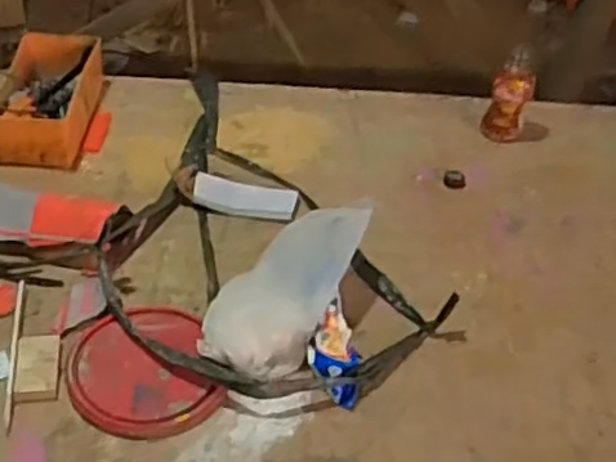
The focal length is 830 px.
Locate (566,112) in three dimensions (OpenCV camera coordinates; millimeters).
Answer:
(423, -194, 1408)

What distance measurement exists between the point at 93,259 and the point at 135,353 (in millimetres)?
150

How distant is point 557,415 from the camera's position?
3.040 ft

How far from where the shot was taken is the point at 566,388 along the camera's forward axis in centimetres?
96.0

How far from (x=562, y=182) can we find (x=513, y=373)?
0.407 m

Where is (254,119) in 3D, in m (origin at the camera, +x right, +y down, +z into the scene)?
(-0.086, -0.179, 1.341)

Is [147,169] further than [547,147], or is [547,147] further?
[547,147]

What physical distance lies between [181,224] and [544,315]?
0.489 meters

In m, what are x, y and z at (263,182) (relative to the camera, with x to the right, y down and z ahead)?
(-0.065, -0.071, 1.218)

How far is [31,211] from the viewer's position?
1.056m

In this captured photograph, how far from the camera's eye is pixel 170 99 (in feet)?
4.522

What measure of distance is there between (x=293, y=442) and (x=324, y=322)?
5.58 inches

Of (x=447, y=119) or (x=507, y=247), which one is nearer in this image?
(x=507, y=247)

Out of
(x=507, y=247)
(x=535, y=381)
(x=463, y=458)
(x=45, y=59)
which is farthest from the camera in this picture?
(x=45, y=59)

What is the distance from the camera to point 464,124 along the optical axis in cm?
138.2

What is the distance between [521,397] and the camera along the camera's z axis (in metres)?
0.946

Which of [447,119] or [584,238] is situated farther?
[447,119]

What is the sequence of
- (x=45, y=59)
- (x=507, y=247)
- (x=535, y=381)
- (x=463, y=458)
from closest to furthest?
(x=463, y=458), (x=535, y=381), (x=507, y=247), (x=45, y=59)

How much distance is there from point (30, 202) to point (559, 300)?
0.692 meters

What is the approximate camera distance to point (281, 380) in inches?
35.44

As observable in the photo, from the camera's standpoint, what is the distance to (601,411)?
3.066 feet

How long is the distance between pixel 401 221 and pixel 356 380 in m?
0.326

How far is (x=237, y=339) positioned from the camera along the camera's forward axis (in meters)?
0.908
